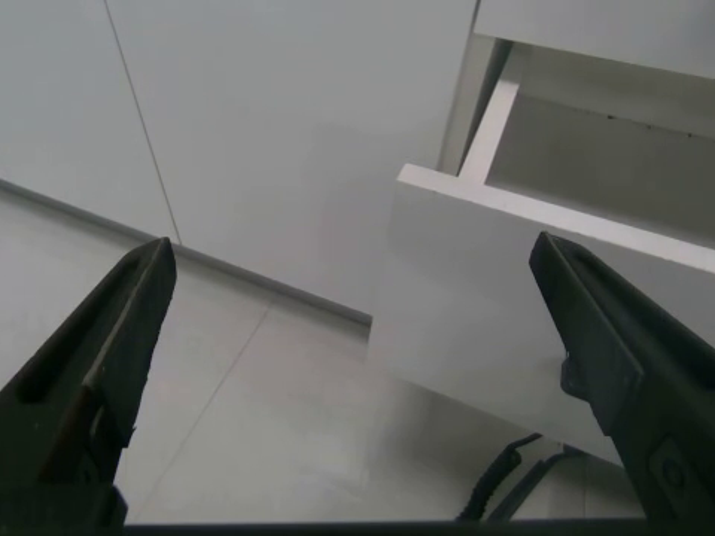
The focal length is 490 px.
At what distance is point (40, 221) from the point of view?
954mm

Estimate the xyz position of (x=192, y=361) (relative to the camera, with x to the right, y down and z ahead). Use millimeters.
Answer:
(-282, 158, 799)

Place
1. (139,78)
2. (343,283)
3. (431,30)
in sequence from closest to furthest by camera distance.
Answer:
(431,30), (139,78), (343,283)

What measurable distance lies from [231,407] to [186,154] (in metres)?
0.40

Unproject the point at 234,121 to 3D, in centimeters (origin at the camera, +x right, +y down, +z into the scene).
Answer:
(-14.9, -17.6, 57.2)

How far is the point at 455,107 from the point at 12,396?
0.45 m

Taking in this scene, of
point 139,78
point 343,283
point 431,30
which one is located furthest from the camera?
point 343,283

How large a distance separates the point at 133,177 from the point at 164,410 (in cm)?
37.0

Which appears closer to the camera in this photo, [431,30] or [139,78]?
[431,30]

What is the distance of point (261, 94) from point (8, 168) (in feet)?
2.06

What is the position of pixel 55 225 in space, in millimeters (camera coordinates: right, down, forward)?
(-625, -88, 949)

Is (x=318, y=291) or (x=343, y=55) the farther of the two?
(x=318, y=291)

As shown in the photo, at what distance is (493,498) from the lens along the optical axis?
68.3 cm

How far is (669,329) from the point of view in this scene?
0.10 metres

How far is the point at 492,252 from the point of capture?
0.937 ft

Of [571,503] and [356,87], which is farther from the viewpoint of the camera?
[571,503]

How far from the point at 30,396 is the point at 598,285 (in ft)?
0.37

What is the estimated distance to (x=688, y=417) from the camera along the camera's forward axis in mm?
79

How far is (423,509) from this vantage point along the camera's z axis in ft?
2.25

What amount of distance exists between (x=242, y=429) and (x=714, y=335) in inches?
24.87

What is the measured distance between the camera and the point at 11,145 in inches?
30.81

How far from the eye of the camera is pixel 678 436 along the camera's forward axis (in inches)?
3.21

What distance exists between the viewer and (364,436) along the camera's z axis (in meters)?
0.75
